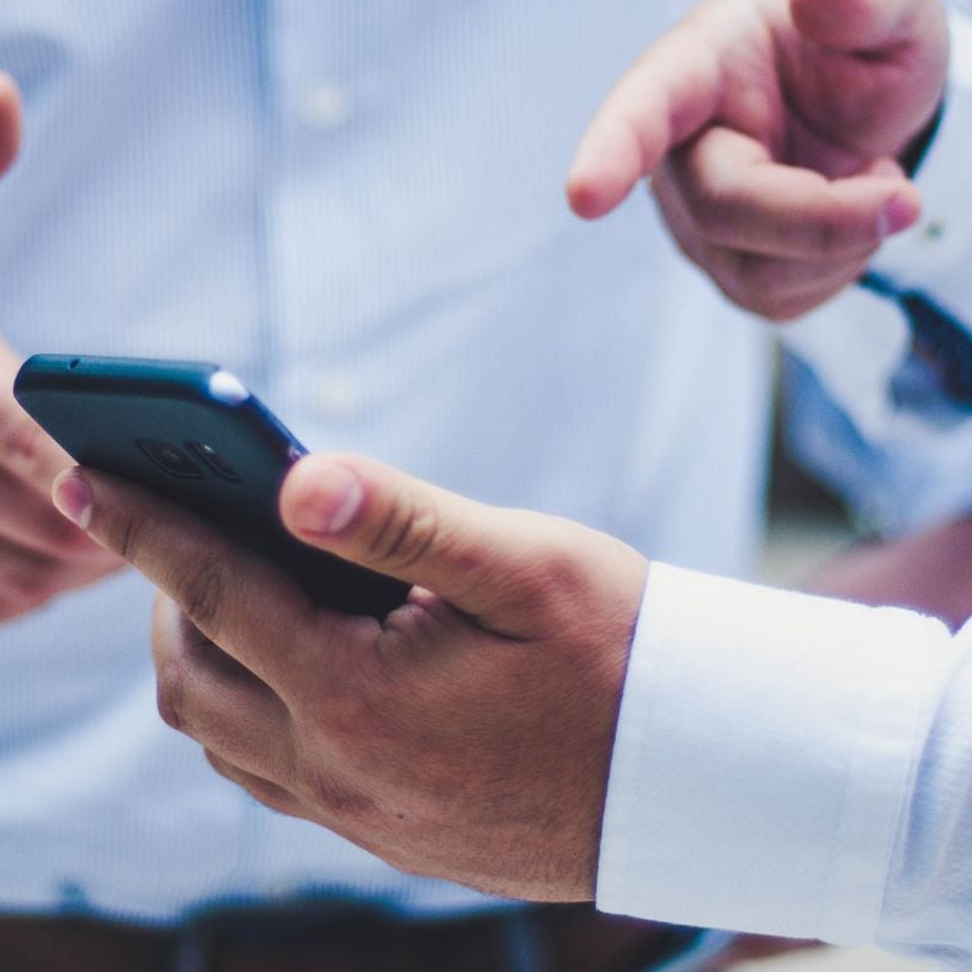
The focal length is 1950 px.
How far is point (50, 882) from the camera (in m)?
0.63
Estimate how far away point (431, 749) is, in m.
0.44
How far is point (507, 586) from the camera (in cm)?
42.4
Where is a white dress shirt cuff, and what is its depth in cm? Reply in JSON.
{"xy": [764, 756], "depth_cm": 45.6}
